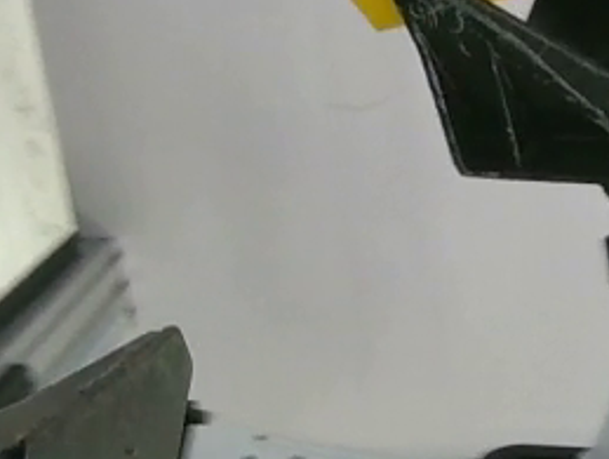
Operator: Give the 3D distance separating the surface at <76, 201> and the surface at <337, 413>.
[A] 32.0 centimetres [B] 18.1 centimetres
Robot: A
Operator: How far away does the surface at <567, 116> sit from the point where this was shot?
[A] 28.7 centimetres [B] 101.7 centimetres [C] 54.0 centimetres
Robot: A
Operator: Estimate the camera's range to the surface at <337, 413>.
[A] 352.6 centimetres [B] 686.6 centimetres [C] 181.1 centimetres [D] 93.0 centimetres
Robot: D
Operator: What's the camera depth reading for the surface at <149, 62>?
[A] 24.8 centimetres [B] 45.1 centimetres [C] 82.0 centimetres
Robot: C
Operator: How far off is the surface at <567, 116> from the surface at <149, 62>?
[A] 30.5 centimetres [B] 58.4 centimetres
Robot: B
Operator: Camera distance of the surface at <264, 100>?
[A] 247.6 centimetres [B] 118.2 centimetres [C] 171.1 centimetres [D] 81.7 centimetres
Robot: D
